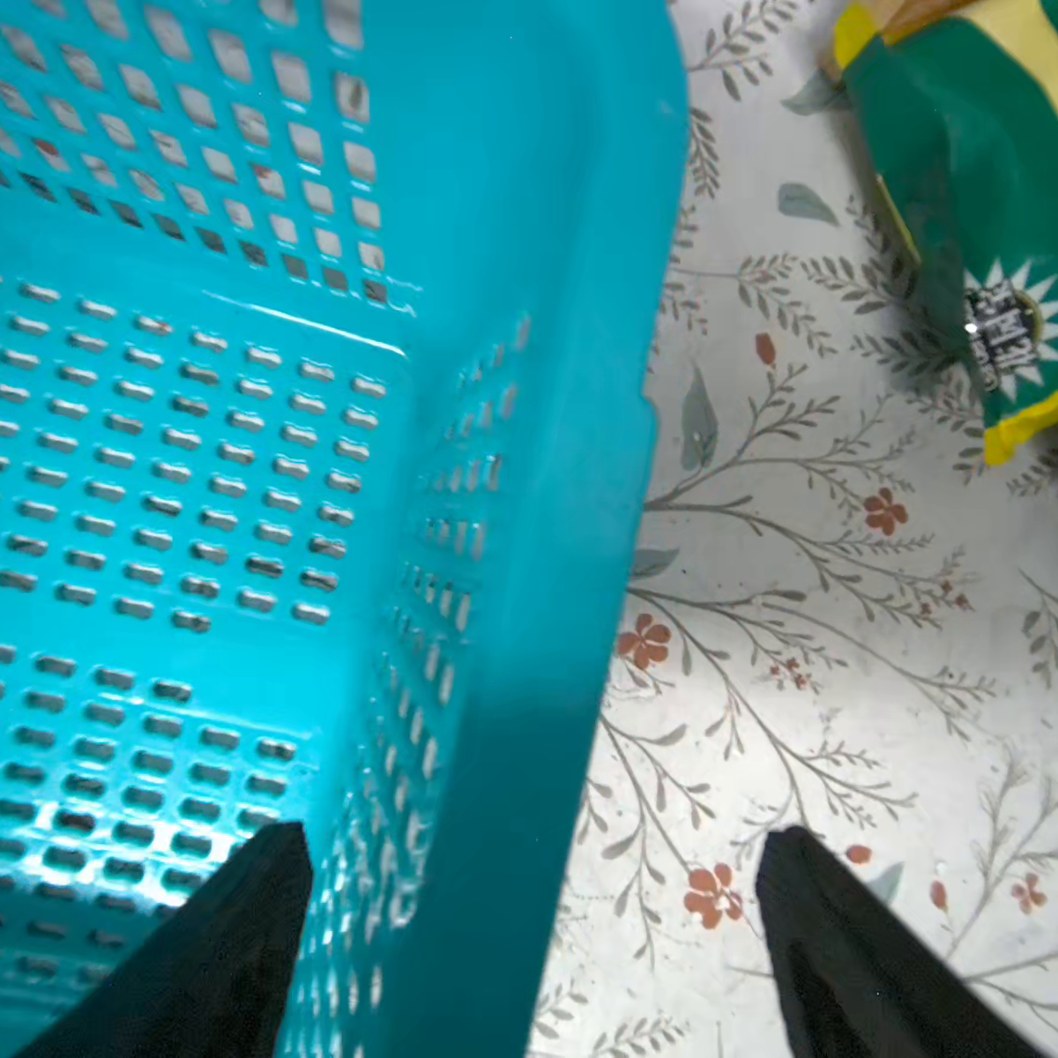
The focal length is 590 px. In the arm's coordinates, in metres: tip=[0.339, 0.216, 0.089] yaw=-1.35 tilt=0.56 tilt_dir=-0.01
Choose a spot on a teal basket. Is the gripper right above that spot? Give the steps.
Teal basket: pixel (188, 295)
Going straight down, the gripper lands at: (512, 732)
Gap right in the image ≈ -0.089 m
Gap up in the image ≈ 0.112 m
Image right, in the arm's axes = (cos(yaw), sin(yaw)) = (cos(-1.35), sin(-1.35)) = (0.219, -0.976)
Image up, in the arm's axes = (-sin(yaw), cos(yaw)) = (0.976, 0.219)
Move = gap right × image right + gap up × image up = -0.089 × (0.219, -0.976) + 0.112 × (0.976, 0.219) = (0.090, 0.111) m
Goal = tip + move = (0.339, 0.216) + (0.090, 0.111) = (0.429, 0.327) m
Distance to move = √(0.090² + 0.111²) = 0.143 m
Lined up (within 0.02 m)? 0.143 ≥ 0.02, so no
